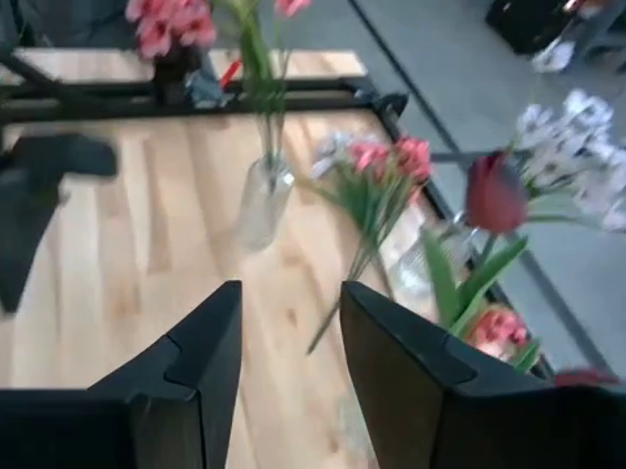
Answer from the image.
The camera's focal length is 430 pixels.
Along the approach direction, how far must the gripper still advance to reach the bloom at (496, 193)? Report lengths in centimetres. A rough figure will do. Number only. -> 13
Work out how far left or right the bloom at (496, 193) is from the claw. Report lengths in centimetres. A rough figure will do. Number only. Use signs: + is right. -> +12
Forward distance along the gripper's pointing direction, fingertips to the vase at (270, 180)? Report lengths in centimetres. A rough figure will do. Number only. -> 37
Is my end effector aligned on the vase at (270, 180) inside 4.1 centimeters? Write 1 for yes and 0 for no. -> 0
